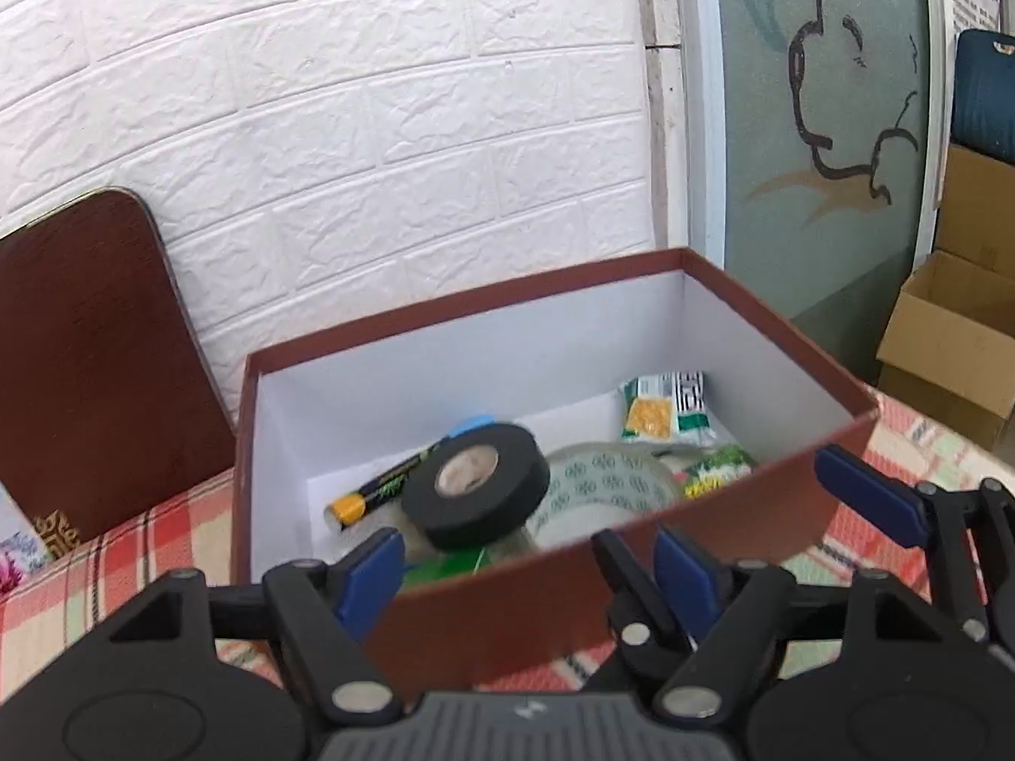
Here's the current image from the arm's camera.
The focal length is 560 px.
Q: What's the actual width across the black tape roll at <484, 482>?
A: 7.3 cm.
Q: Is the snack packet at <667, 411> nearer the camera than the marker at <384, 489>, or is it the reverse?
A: The marker.
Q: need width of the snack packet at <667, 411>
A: 5.2 cm.
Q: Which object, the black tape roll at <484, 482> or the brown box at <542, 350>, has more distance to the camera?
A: The brown box.
